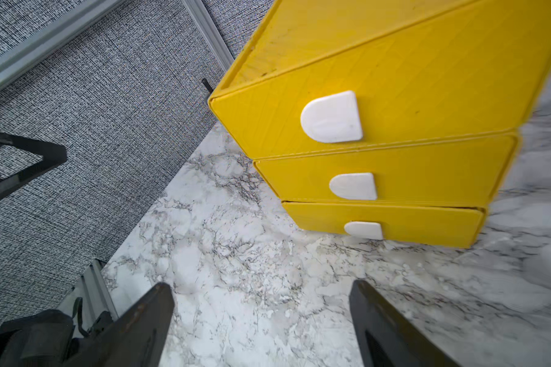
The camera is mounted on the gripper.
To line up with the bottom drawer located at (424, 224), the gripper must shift right.
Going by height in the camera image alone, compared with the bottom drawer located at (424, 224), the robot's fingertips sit lower.
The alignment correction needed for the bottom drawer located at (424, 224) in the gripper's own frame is 15.5 centimeters right and 3.7 centimeters down.
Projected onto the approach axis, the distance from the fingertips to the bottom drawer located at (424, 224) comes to 9.5 centimeters.
